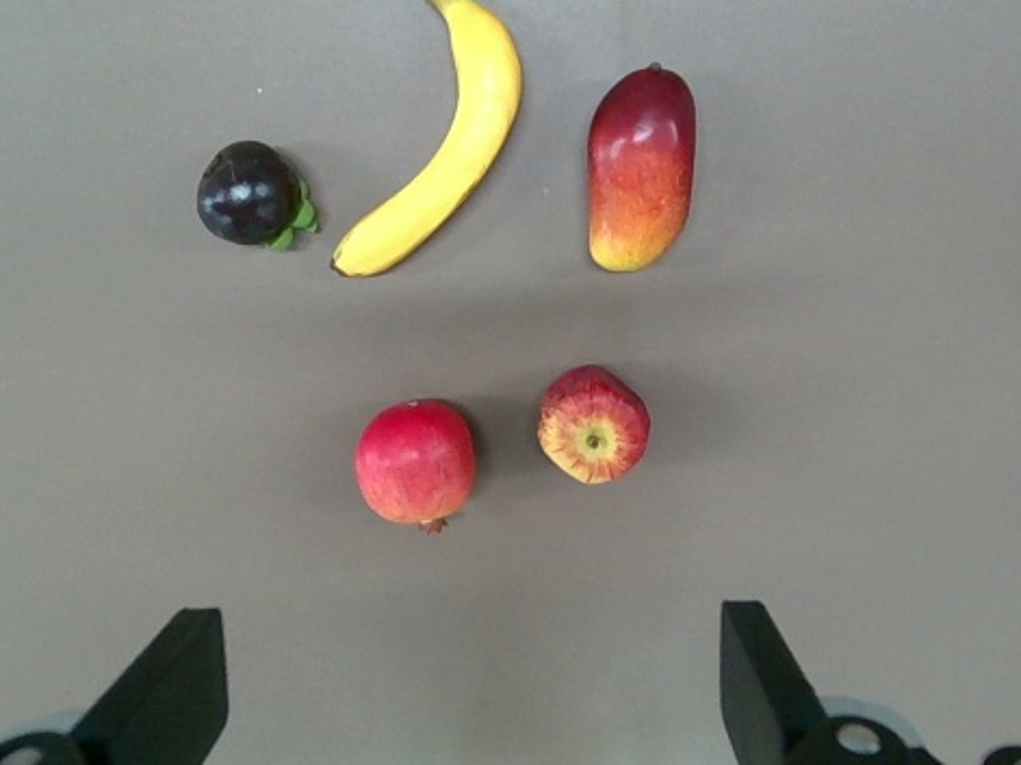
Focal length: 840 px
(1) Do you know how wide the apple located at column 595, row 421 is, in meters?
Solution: 0.070m
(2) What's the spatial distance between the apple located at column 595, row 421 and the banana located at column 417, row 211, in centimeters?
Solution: 16.6cm
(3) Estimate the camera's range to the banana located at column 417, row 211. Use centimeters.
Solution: 50.7cm
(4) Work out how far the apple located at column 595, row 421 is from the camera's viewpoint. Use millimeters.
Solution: 509mm
